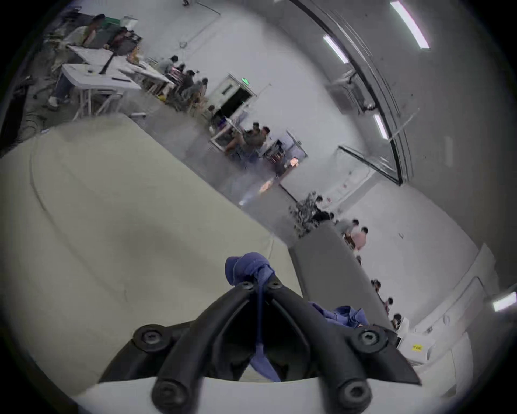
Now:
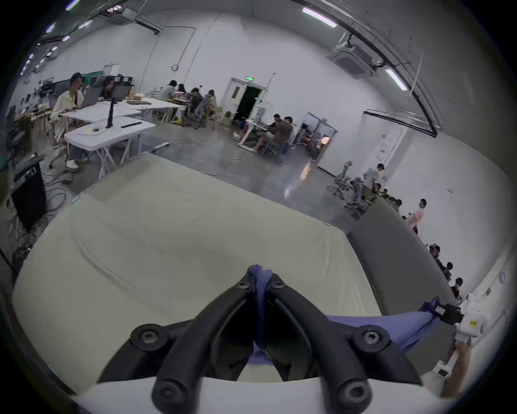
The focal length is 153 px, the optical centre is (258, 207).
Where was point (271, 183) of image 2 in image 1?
[230, 185]
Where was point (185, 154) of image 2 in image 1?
[158, 130]
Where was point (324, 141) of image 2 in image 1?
[292, 162]
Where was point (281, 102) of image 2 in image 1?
[266, 112]
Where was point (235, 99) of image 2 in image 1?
[224, 96]
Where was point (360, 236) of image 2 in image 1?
[302, 252]
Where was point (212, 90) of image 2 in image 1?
[205, 79]
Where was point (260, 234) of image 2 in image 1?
[203, 222]
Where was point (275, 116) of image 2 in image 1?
[255, 123]
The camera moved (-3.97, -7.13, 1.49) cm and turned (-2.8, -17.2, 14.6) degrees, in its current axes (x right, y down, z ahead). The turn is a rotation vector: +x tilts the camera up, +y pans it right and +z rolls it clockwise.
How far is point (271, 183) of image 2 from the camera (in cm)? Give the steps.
In image 1: (230, 185)
Lens distortion: small
Corrected for the turn = (230, 185) rotated by (2.8, 17.2, -14.6) degrees = (270, 180)
Shift in y = 180 - 183 = -3 px, too small to triangulate
Estimated depth: about 295.4 cm
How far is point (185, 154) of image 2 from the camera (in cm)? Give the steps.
In image 1: (158, 130)
Lens distortion: too large to triangulate
Estimated depth: about 237.7 cm
